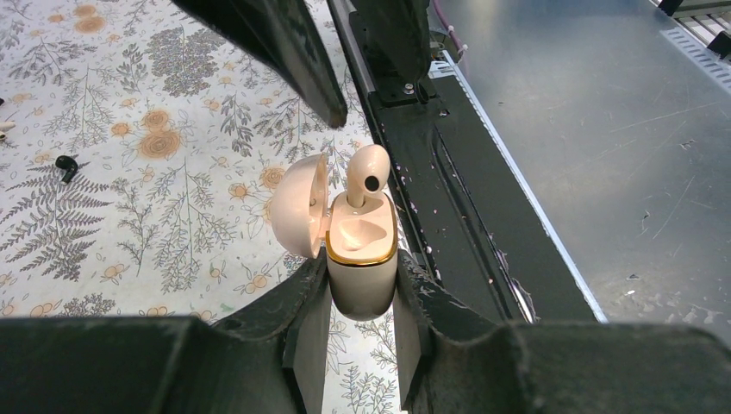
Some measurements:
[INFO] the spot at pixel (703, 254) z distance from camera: 353 millimetres.
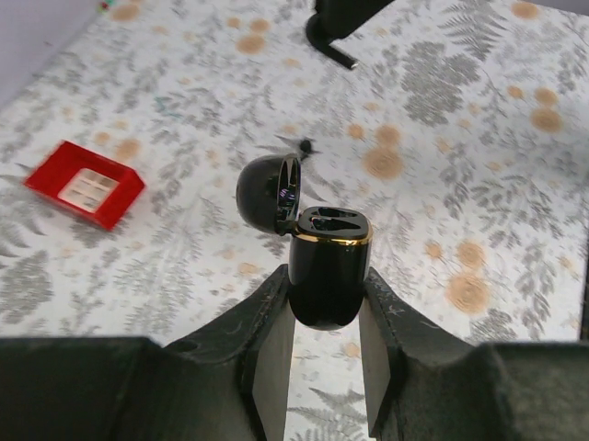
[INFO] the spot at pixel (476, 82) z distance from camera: 502 millimetres.
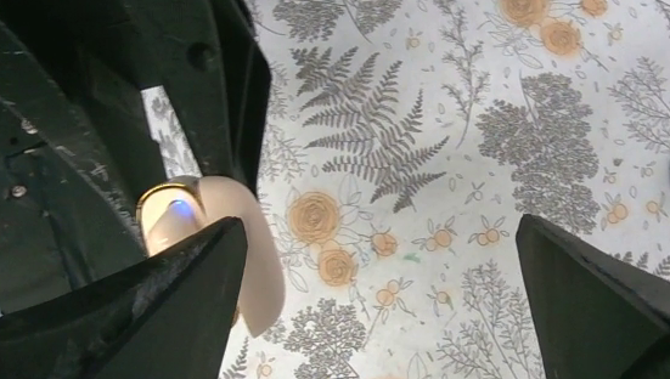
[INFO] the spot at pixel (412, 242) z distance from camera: 393 millimetres.
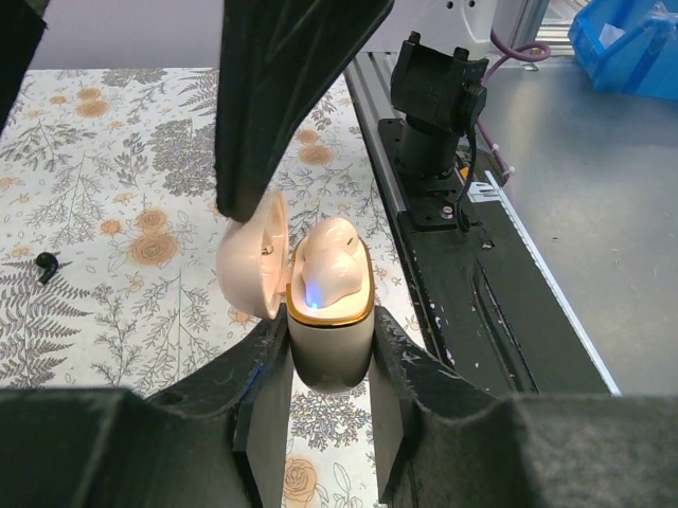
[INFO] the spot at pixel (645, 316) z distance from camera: 411 millimetres.
